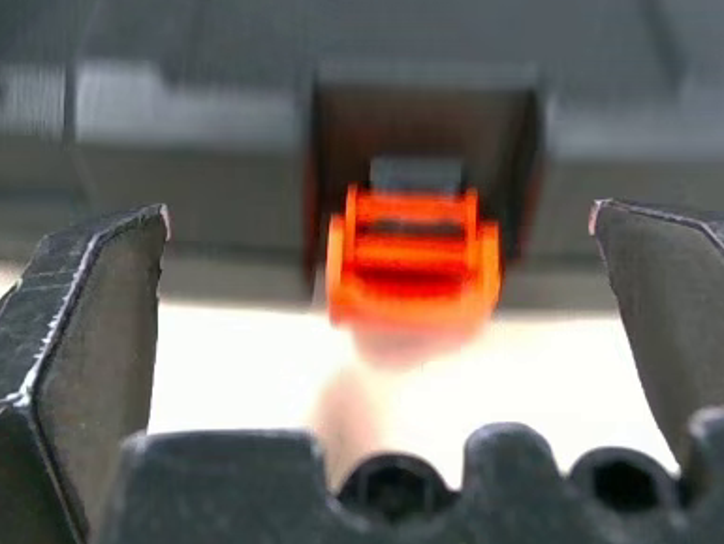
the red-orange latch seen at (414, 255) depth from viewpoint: 14 cm.
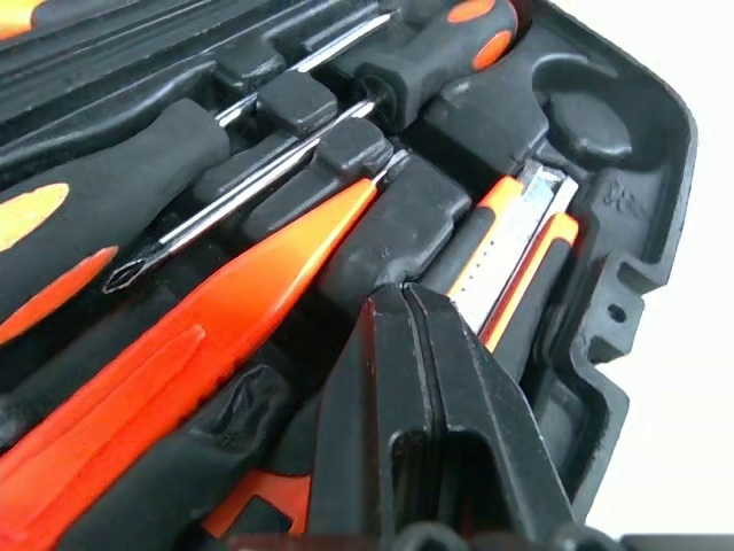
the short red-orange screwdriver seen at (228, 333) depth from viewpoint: 9 cm.
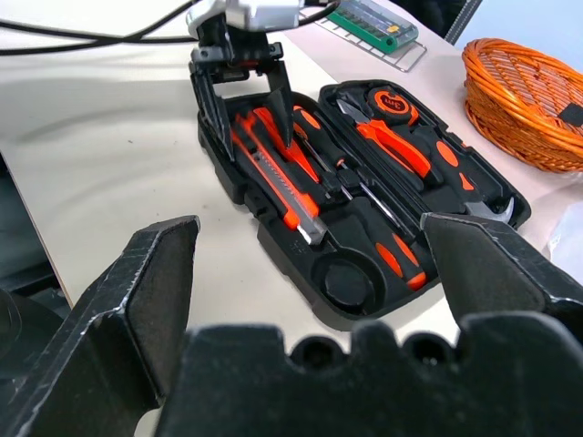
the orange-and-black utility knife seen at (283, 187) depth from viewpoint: 29 cm.
